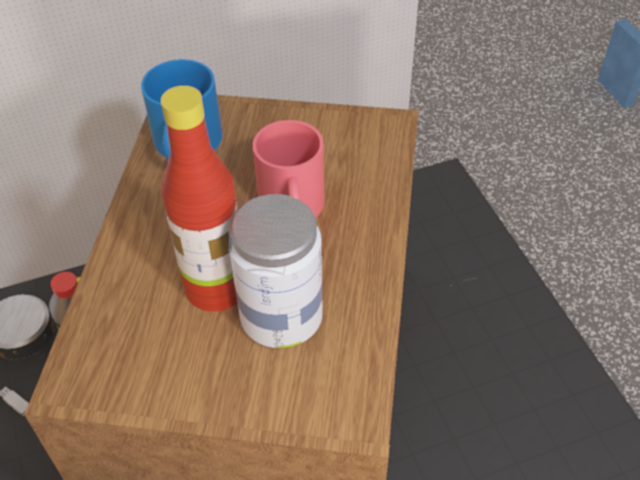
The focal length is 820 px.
1. Can you measure the jar located at (277, 269) to the spot at pixel (337, 36) in cm?
73.5 cm
2. For this image, determine the depth of the USB stick located at (14, 400). (Unit: cm)
102.5 cm
3. Check if the mug located at (290, 151) is closer to camera than the jar located at (277, 269). (Y/N)
N
4. Depth estimate for the bottle located at (198, 203), please. (Unit: cm)
65.7 cm
5. Which of the spot at pixel (5, 337) and the spot at pixel (420, 187) is at the front, depth-wise?
The spot at pixel (5, 337)
